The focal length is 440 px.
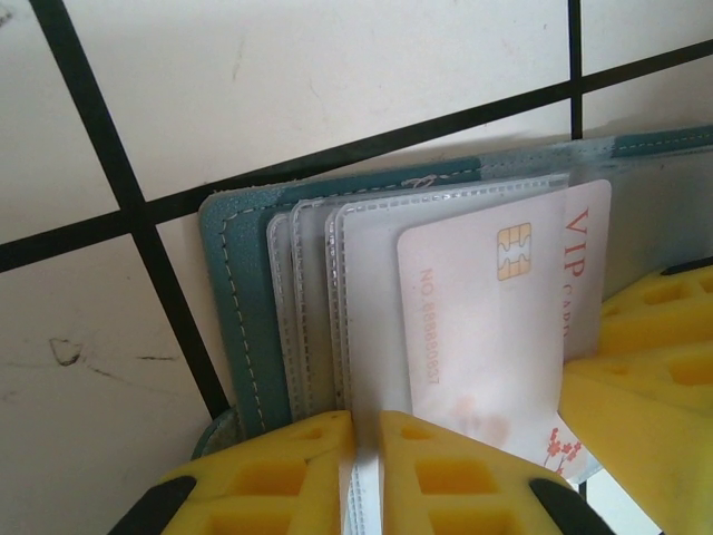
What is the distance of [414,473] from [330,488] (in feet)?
0.043

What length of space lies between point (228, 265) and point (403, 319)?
0.115 ft

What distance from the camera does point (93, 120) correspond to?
6.5cm

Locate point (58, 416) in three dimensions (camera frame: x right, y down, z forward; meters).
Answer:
(-0.050, 0.025, 0.074)

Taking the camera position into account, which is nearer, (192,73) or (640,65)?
(192,73)

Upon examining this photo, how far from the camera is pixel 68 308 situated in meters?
0.071

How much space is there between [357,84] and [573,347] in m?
0.083

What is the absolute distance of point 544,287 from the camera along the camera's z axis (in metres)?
0.101

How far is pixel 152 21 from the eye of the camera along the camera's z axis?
0.213 ft

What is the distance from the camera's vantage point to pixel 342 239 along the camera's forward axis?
3.09 inches

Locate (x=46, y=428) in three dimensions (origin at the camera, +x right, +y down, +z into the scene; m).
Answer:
(-0.052, 0.027, 0.074)

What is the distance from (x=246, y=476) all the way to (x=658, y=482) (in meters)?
0.080

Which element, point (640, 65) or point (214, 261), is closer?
point (214, 261)

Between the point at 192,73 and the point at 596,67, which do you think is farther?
the point at 596,67

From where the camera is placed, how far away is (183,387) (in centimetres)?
8.2

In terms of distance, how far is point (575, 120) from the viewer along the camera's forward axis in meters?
0.106

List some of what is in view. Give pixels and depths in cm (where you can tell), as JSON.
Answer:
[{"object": "clear sleeve", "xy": [373, 280]}, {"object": "credit card", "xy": [490, 313], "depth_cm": 9.6}, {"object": "card holder", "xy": [236, 302], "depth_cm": 7.9}]

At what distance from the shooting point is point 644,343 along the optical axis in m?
0.108
